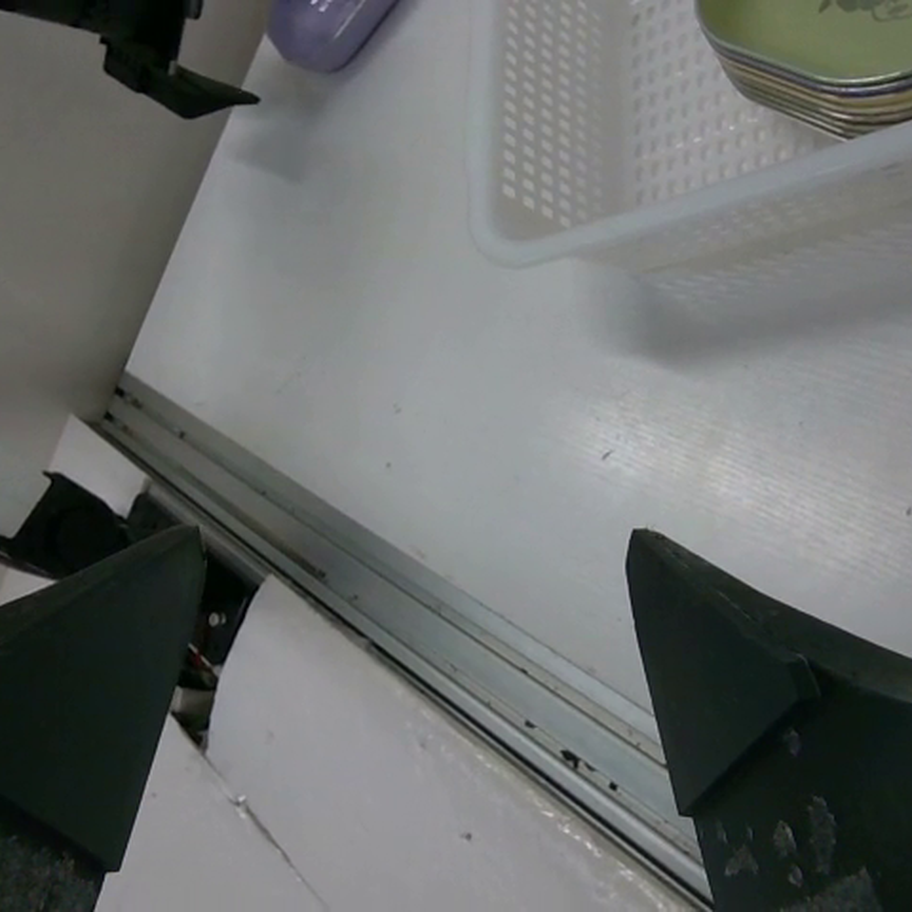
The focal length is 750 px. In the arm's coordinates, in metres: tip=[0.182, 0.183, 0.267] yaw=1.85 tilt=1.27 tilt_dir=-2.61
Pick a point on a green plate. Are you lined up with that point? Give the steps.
Green plate: at (844, 42)
Going straight down, the gripper lands at: (778, 629)
Offset right in the image ≈ 0.076 m
Offset up in the image ≈ 0.233 m
Image right, in the arm's axes = (cos(yaw), sin(yaw)) = (cos(1.85), sin(1.85)) = (-0.276, 0.961)
Image up, in the arm's axes = (-sin(yaw), cos(yaw)) = (-0.961, -0.276)
Move = offset right · image right + offset up · image up = 0.076 · (-0.276, 0.961) + 0.233 · (-0.961, -0.276) = (-0.245, 0.009) m
Goal = tip + move = (0.182, 0.183) + (-0.245, 0.009) = (-0.063, 0.192) m
Length of the move = √((-0.245)² + 0.009²) = 0.245 m
Lined up (within 0.02 m)? 0.245 ≥ 0.02, so no
